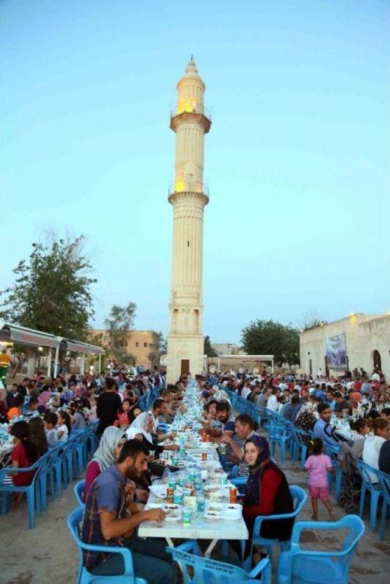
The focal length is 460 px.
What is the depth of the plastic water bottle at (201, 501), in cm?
384.8
